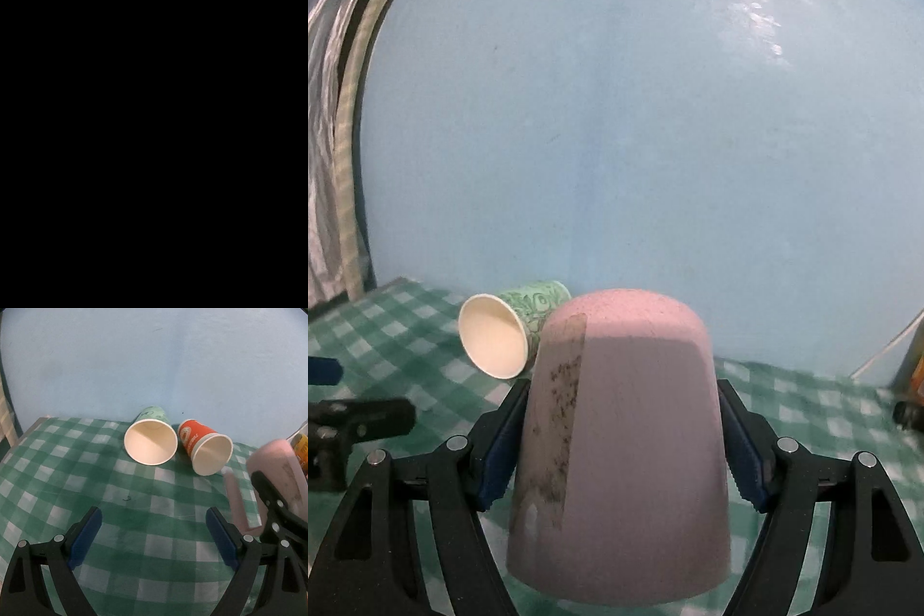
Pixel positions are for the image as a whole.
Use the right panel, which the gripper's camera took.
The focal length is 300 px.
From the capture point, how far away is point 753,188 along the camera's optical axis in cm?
29.2

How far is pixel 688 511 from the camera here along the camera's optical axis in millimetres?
63

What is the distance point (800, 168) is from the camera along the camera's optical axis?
267mm

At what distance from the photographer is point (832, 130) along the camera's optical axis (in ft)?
0.771

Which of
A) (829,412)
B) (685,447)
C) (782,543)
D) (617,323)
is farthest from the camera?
(829,412)

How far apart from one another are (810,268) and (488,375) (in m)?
0.387

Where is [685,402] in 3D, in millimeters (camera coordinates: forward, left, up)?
(80, -20, -27)

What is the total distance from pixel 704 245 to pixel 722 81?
204mm

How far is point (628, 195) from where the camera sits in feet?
1.089

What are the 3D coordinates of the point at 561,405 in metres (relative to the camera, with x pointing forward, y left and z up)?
(0.080, 0.015, -0.027)

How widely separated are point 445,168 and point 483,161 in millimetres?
84

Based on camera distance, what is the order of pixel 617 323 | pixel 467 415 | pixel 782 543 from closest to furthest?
pixel 782 543 < pixel 617 323 < pixel 467 415

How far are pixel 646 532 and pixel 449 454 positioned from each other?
2.19 inches

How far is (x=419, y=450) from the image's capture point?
180 mm

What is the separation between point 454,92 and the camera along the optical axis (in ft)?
1.061

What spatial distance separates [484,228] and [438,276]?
0.146 meters

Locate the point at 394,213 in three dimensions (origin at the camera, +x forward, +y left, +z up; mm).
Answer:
(432, 422, 180)

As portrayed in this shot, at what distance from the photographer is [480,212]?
38.7 cm

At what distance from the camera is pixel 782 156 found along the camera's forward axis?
26.8 cm

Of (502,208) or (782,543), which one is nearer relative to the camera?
(782,543)

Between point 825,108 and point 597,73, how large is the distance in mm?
278

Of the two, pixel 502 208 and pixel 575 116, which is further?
pixel 502 208
